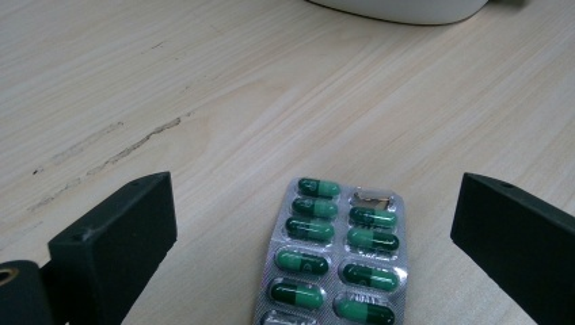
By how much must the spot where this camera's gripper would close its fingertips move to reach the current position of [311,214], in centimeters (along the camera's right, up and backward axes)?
(0.2, -1.7, -2.7)

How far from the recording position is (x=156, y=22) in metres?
0.25

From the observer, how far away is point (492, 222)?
8.0 centimetres

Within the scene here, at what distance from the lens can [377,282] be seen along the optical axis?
0.12 meters

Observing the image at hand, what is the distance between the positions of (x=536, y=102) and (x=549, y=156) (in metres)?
0.04

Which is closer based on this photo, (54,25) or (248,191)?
(248,191)

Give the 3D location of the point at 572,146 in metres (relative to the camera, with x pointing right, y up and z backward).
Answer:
(0.157, 0.009, -0.161)

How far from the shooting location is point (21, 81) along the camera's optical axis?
0.714 feet

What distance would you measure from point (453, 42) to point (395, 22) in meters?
0.04

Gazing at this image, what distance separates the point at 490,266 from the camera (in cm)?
8.1

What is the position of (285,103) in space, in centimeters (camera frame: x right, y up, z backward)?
(-0.1, 3.8, -18.9)

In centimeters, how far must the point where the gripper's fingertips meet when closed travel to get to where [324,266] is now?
3.8

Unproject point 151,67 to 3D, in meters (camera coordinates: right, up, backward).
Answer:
(-0.101, 0.071, -0.216)

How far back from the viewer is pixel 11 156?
180mm

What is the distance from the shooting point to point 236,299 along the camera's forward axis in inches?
5.15

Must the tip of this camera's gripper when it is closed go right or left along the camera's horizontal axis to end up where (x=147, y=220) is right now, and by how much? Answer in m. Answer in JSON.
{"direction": "left", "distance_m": 0.047}

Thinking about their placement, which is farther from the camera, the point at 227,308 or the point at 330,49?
the point at 330,49

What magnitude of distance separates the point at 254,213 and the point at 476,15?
9.00 inches

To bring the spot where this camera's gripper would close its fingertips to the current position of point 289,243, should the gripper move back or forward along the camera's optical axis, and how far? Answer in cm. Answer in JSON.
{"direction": "forward", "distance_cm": 1.9}

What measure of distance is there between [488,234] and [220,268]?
4.28 inches

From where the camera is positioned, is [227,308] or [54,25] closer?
[227,308]

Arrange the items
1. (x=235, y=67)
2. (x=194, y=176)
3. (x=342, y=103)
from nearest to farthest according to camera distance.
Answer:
(x=194, y=176), (x=342, y=103), (x=235, y=67)

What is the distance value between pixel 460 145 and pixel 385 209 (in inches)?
2.48

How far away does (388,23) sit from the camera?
22.6 centimetres

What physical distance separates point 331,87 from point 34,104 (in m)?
0.20

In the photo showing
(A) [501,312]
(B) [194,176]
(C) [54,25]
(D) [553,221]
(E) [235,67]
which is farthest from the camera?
(C) [54,25]

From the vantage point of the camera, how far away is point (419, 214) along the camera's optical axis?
147 mm
